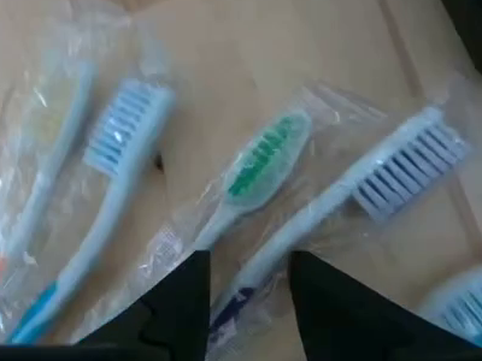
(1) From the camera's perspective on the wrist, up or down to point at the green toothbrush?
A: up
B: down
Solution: A
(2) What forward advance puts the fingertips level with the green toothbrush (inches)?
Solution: 0.2 in.
